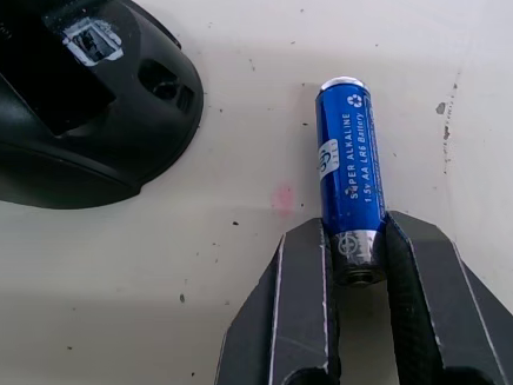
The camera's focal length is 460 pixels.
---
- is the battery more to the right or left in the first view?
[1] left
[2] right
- [2]
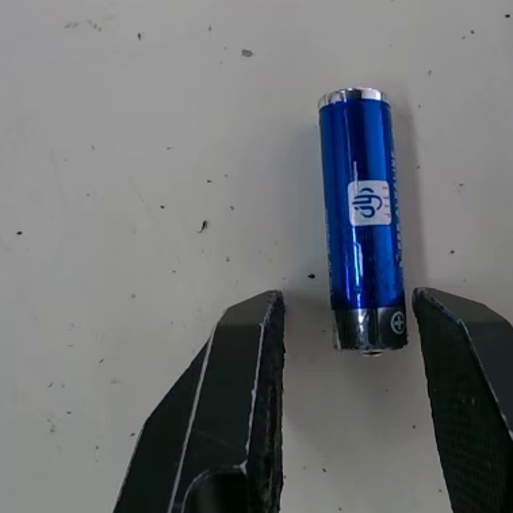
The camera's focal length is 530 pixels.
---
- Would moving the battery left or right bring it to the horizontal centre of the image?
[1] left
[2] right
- [1]
